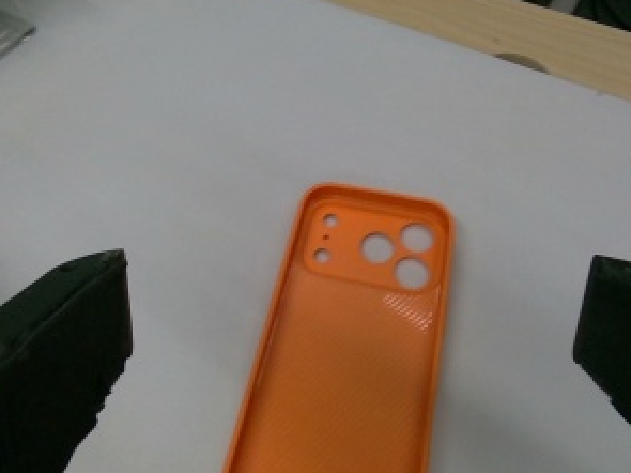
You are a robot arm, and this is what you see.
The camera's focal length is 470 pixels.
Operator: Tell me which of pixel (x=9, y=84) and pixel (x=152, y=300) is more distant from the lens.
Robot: pixel (x=9, y=84)
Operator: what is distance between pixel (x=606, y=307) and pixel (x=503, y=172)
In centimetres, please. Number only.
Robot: 17.6
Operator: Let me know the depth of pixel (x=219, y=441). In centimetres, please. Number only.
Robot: 18.9
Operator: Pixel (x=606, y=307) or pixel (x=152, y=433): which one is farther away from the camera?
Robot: pixel (x=152, y=433)
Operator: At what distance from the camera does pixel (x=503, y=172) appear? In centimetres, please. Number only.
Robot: 24.6
